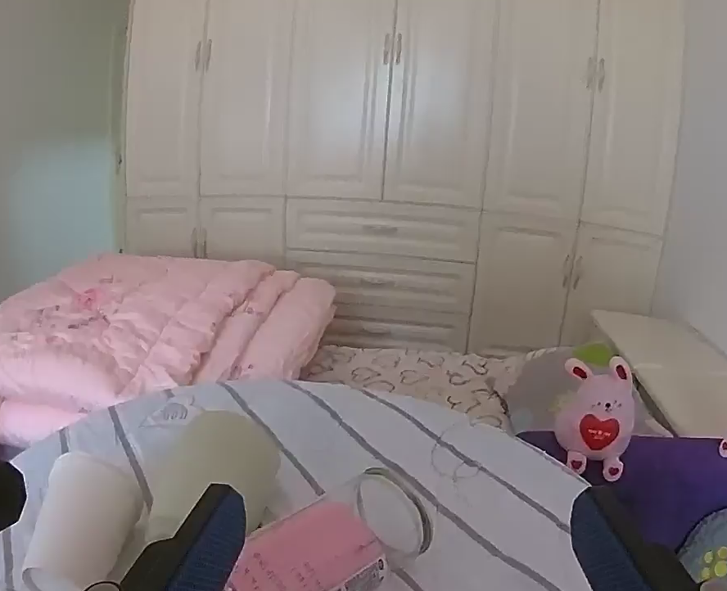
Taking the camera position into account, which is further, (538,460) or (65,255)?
(65,255)

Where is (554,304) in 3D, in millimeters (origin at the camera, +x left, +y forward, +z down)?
(-787, 1991, 27)

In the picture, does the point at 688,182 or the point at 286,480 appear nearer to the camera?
the point at 286,480

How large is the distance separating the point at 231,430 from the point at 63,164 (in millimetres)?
3208

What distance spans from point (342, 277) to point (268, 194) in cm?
46.7

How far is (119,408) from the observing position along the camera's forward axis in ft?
1.550

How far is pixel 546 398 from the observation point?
1.151 metres

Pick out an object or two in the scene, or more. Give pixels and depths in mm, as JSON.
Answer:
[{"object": "pink cup", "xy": [318, 569], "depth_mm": 233}]

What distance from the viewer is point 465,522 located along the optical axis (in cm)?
34.0

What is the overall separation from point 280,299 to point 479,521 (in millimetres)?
1214

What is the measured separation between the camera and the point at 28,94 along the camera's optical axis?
2339 mm

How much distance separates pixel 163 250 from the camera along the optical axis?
2.171 m

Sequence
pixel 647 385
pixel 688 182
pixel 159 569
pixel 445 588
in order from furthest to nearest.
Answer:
1. pixel 688 182
2. pixel 647 385
3. pixel 445 588
4. pixel 159 569

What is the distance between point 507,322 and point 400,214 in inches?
24.67

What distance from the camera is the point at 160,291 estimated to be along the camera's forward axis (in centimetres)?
133.3

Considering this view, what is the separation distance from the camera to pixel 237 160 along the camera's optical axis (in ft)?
6.654

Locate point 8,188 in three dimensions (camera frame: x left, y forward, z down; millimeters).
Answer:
(2033, 2331, -680)

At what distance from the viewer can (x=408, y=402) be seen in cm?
51.8
